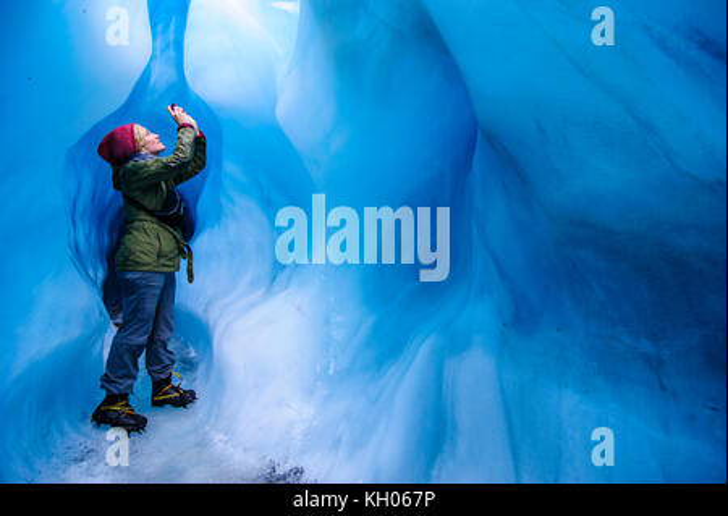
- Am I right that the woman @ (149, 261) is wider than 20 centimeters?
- yes
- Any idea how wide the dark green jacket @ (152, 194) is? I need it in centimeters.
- Somewhere near 43.0 centimeters.
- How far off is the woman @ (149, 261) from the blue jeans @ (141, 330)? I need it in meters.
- approx 0.378 meters
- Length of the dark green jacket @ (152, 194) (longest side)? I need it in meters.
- It measures roughly 0.788 meters.
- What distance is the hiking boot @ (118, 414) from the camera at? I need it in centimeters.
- 361.4 centimeters from the camera.
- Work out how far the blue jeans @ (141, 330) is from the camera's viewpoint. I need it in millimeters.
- About 3640 millimeters from the camera.
